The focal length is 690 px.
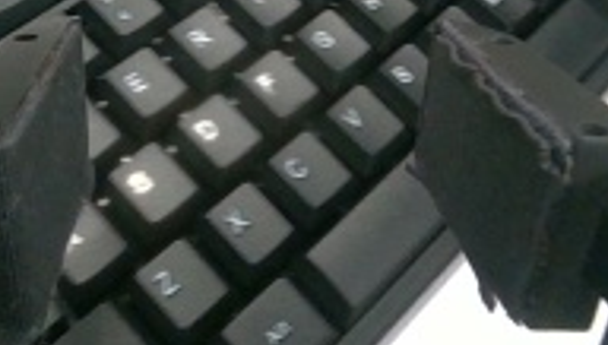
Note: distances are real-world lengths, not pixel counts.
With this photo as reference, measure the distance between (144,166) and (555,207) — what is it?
8.3 cm

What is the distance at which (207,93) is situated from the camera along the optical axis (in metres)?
0.155

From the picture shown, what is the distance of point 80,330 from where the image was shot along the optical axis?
0.410 ft

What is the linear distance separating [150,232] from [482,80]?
0.233 ft

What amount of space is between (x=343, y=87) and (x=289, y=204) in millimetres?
34

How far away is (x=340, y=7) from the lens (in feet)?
0.570

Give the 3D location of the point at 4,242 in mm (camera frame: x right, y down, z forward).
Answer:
(-35, 8, 76)

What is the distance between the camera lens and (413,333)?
0.162 meters

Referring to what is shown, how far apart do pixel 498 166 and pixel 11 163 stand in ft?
0.206

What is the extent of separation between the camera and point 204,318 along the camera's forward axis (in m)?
0.133

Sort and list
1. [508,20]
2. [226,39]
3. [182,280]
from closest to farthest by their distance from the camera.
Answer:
[182,280] < [226,39] < [508,20]

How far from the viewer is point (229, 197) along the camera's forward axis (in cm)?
14.3

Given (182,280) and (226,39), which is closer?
(182,280)

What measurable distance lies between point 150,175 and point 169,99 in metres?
0.018

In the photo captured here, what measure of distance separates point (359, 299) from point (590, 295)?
0.059m

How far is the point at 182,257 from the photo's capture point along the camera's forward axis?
135mm

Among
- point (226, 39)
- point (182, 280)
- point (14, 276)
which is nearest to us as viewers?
point (14, 276)

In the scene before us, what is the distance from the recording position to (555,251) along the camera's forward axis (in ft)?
0.289

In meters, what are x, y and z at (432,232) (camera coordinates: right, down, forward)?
(0.027, 0.013, 0.156)

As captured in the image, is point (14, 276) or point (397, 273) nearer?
point (14, 276)

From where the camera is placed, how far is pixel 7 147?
0.073 m

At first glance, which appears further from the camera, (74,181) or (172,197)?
(172,197)

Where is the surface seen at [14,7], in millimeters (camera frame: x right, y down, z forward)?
(-65, -37, 146)
